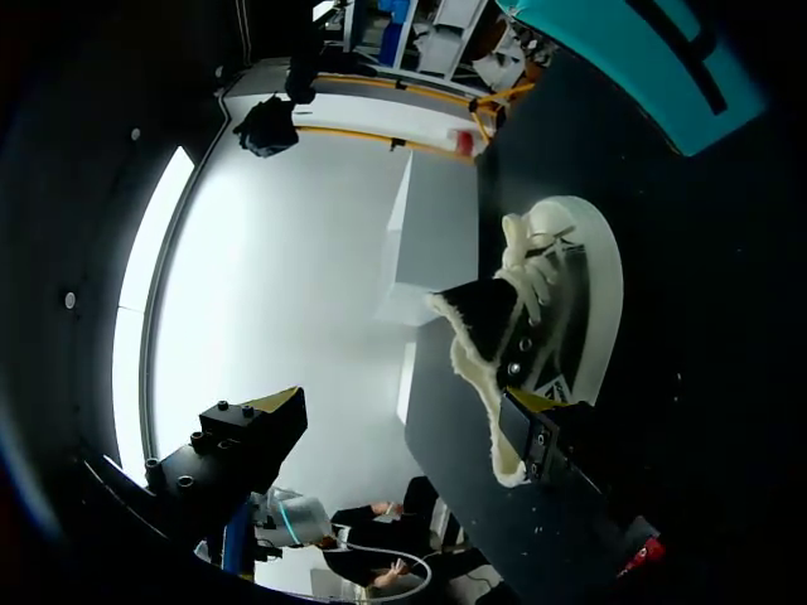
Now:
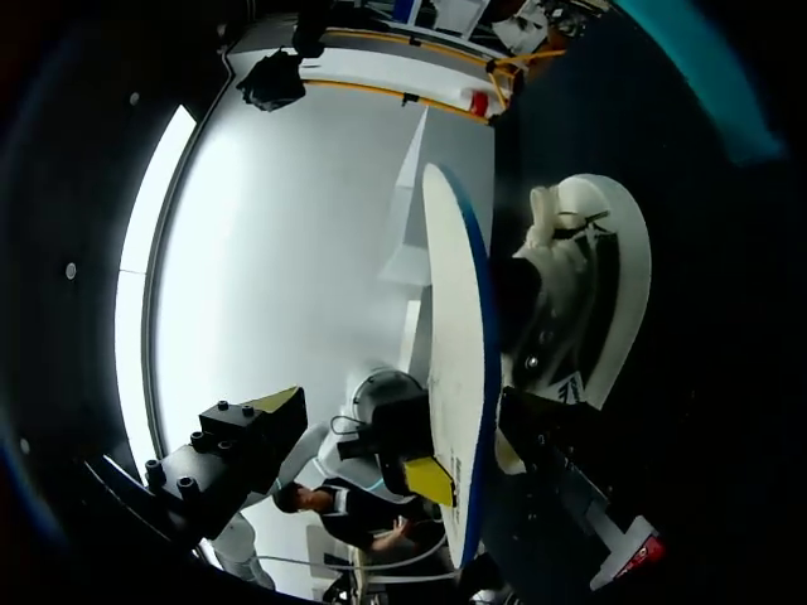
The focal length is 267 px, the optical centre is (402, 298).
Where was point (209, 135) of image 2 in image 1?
[207, 179]
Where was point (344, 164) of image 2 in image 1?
[337, 210]
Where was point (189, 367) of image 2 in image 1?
[187, 408]
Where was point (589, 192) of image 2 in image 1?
[556, 211]
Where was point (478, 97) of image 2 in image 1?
[463, 137]
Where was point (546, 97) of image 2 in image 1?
[520, 132]
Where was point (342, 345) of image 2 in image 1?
[340, 390]
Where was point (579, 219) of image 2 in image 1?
[549, 238]
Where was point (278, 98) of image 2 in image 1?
[272, 145]
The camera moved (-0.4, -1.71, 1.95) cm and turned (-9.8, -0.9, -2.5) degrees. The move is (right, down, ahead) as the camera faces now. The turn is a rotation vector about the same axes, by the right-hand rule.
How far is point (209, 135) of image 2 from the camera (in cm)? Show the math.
In image 1: (207, 179)
Lens distortion: too large to triangulate
Depth by eye ≈ 143.3 cm
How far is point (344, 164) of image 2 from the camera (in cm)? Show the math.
In image 1: (337, 210)
Lens distortion: too large to triangulate
Depth by eye ≈ 157.9 cm
